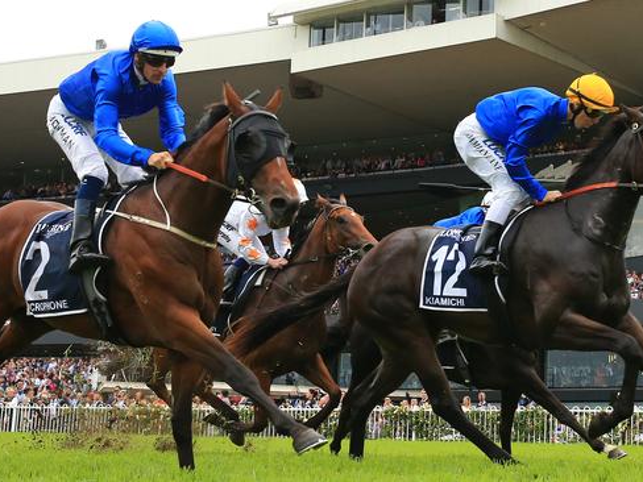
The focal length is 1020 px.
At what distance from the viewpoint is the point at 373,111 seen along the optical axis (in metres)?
34.1

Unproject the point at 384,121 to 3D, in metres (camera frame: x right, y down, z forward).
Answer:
(2.17, -4.13, 35.36)

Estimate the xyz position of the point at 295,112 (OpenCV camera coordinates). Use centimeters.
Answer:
(-88, -440, 3506)

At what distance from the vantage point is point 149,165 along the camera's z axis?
19.3 ft

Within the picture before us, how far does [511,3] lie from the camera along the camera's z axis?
26.1m

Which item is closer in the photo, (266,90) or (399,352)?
(399,352)

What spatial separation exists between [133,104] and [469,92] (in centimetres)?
2573

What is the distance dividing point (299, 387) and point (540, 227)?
23560mm

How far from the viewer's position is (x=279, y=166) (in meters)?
5.17

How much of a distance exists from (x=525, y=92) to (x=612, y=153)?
0.84 metres

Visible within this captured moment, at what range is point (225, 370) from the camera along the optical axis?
5.14 meters

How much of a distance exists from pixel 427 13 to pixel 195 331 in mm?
23782

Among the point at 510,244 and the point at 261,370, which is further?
the point at 261,370

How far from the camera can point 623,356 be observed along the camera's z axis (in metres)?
6.01

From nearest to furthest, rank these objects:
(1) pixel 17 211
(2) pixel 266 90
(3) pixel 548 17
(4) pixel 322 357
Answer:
(1) pixel 17 211, (4) pixel 322 357, (3) pixel 548 17, (2) pixel 266 90

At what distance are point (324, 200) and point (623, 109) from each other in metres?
3.67

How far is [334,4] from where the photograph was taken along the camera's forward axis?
94.6ft

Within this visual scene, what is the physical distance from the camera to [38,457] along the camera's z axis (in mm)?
7266

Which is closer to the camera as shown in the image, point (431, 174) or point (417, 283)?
point (417, 283)

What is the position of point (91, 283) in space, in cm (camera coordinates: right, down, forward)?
(-132, 25, 591)

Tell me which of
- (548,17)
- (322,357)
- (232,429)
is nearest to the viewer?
(232,429)

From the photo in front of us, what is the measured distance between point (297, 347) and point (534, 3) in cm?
1874

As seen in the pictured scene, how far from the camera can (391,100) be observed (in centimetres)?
3236
